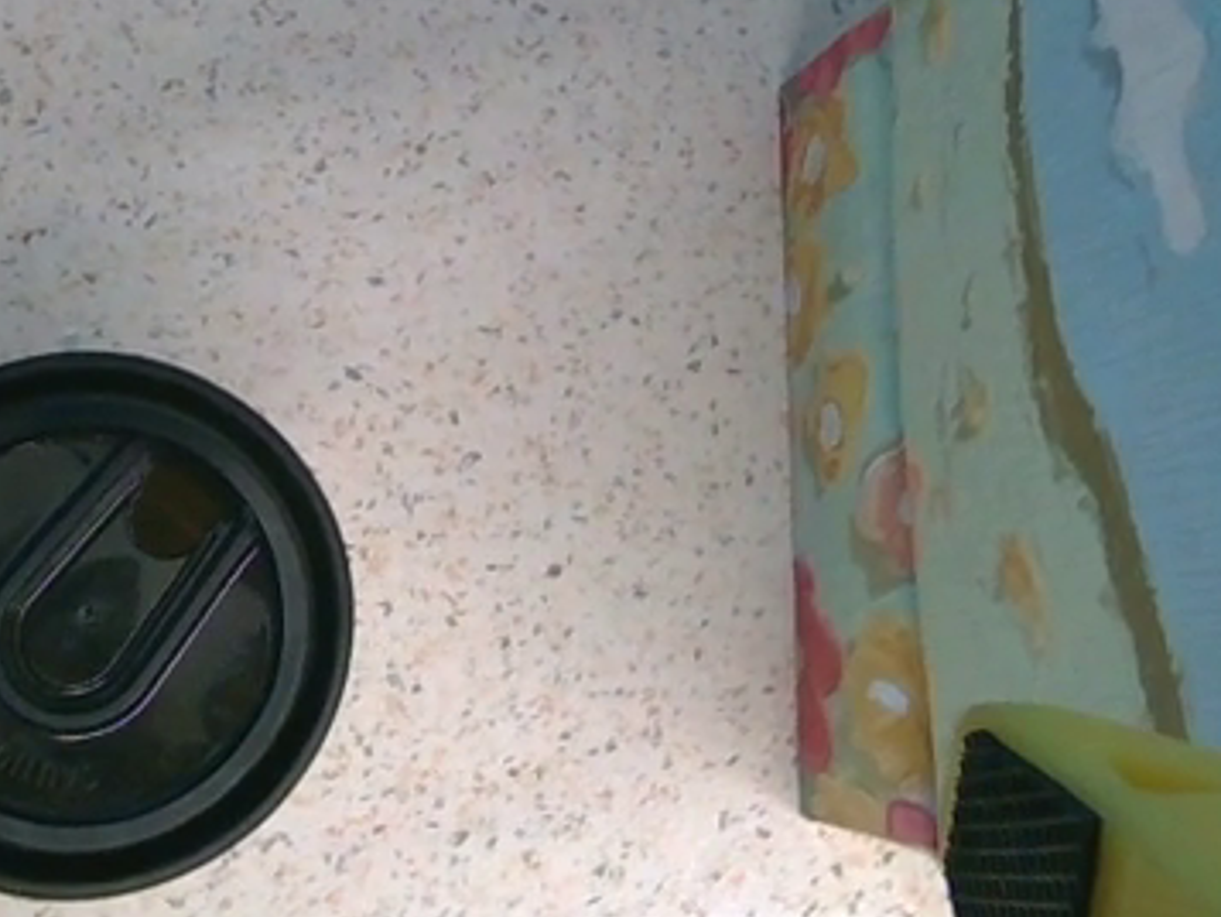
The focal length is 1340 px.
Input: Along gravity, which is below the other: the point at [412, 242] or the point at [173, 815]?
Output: the point at [412, 242]
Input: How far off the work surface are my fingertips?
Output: 24.9 centimeters
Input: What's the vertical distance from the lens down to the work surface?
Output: 34.5 centimeters
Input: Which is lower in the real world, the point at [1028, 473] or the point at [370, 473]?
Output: the point at [370, 473]
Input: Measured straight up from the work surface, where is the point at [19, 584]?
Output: 12.0 centimeters
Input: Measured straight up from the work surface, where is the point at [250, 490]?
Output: 12.4 centimeters
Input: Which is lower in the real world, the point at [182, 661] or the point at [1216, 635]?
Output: the point at [182, 661]
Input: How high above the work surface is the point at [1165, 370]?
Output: 15.1 centimeters
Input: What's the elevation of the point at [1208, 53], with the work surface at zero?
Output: 17.1 centimeters
